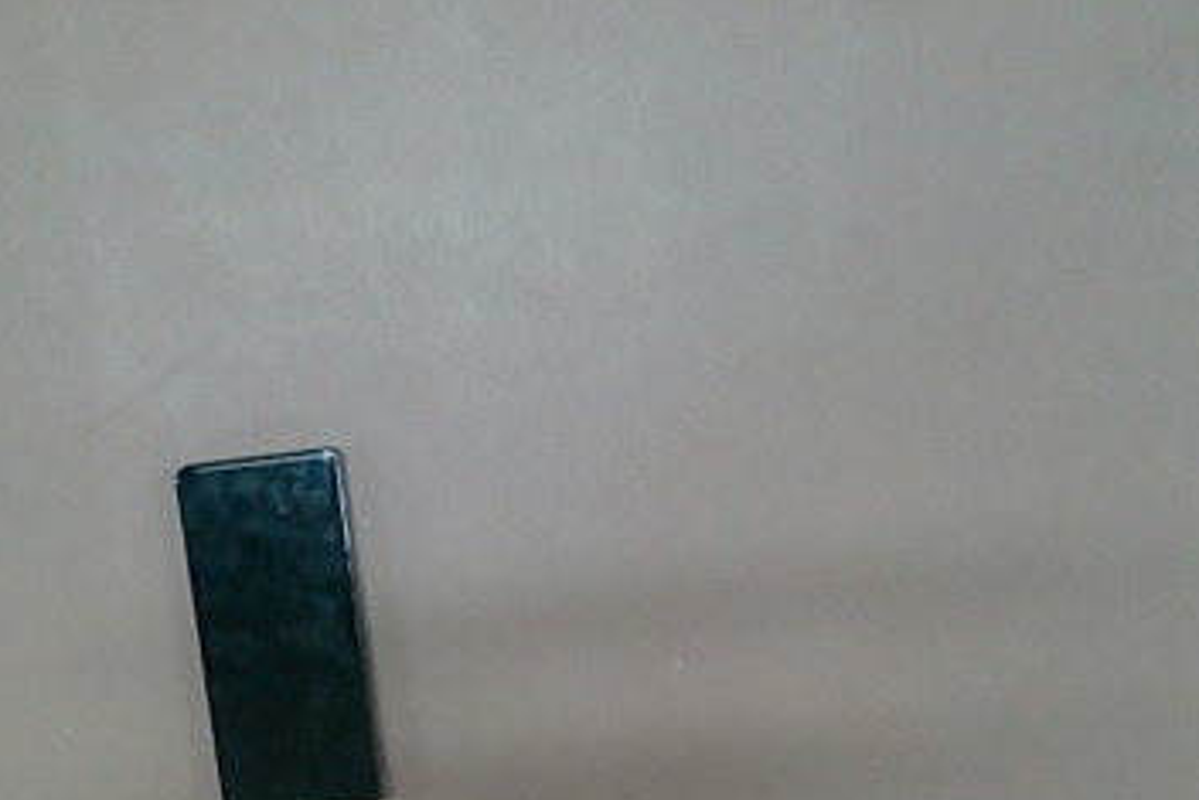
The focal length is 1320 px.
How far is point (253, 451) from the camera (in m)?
0.574
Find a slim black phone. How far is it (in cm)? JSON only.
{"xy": [267, 525], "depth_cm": 57.3}
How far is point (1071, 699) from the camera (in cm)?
57.2
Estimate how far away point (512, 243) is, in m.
0.554
